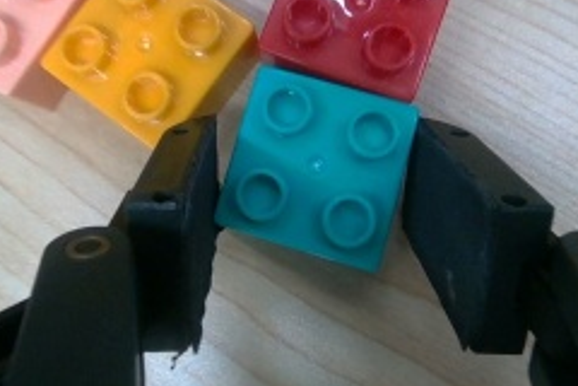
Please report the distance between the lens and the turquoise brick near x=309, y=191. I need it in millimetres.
93 mm

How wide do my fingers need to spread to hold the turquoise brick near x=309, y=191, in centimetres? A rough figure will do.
3 cm

